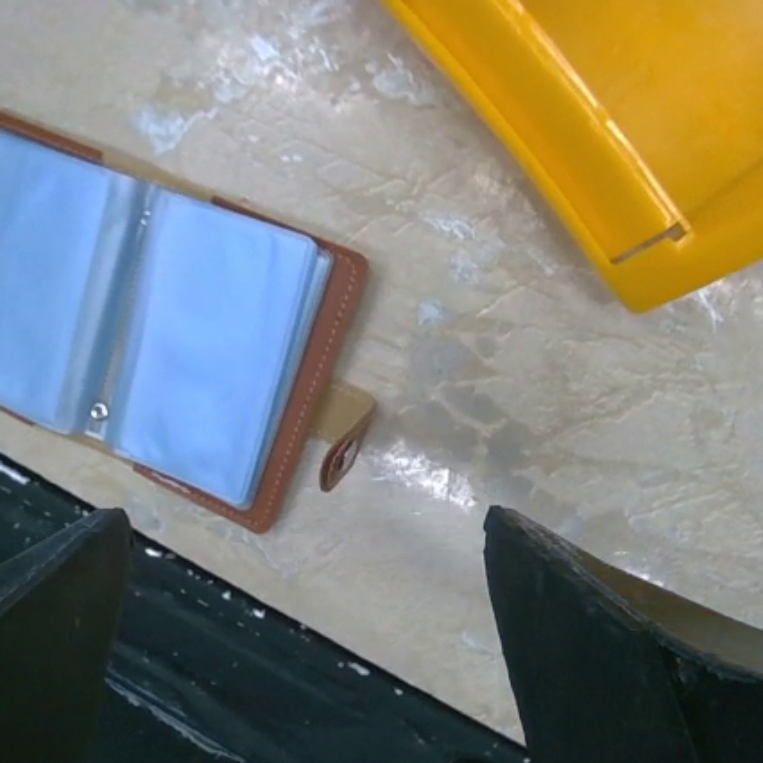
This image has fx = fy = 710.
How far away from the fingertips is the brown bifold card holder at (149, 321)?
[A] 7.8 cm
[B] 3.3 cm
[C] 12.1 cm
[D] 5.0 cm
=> [C]
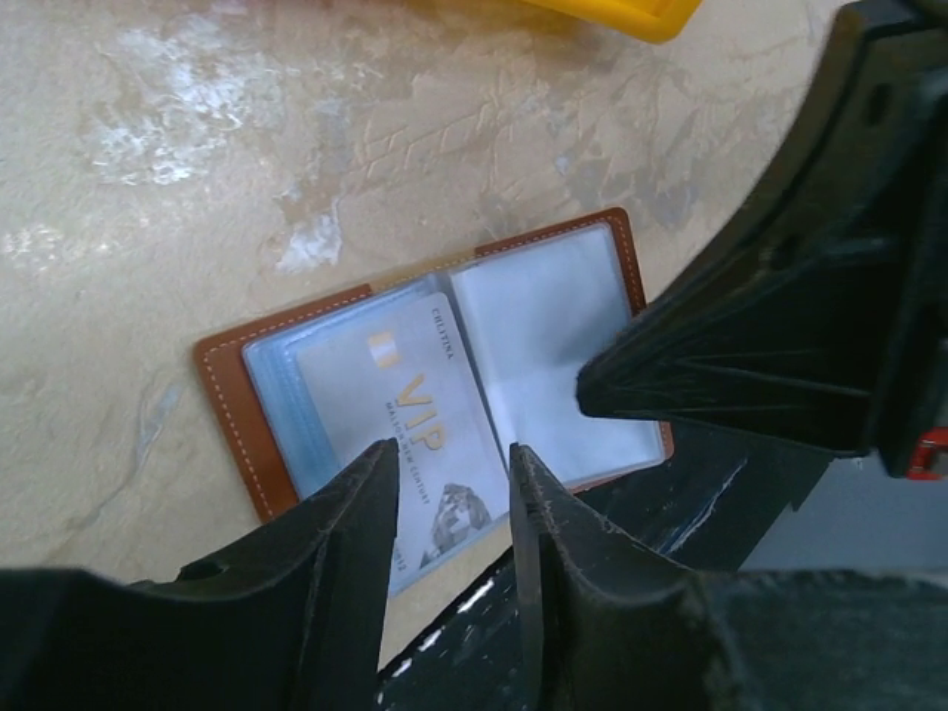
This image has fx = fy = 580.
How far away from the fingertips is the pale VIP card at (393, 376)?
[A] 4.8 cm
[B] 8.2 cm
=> [A]
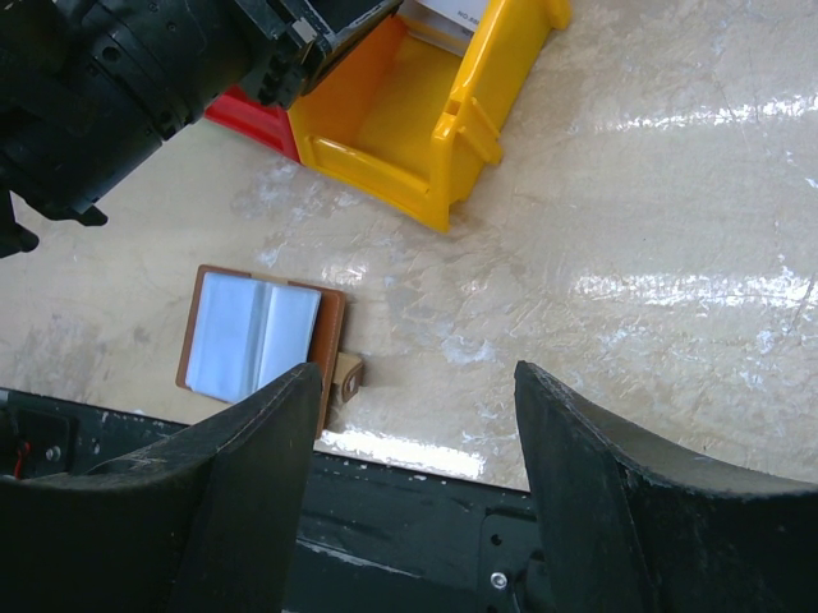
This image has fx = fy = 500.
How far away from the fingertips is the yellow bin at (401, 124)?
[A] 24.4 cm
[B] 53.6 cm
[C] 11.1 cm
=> [A]
